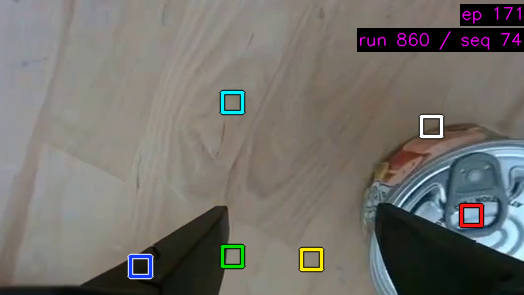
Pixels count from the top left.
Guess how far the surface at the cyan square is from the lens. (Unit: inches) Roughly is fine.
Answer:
6 inches.
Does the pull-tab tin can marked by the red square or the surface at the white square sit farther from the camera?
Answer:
The surface at the white square.
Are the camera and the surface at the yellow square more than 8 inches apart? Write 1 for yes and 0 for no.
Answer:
0
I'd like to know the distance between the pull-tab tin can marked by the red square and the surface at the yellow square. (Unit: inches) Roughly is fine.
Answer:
3 inches.
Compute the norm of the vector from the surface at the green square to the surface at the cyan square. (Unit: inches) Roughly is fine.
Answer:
3 inches.
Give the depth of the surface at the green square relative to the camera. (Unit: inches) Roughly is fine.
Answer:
7 inches.
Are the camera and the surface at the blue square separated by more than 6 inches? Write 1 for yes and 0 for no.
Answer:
0
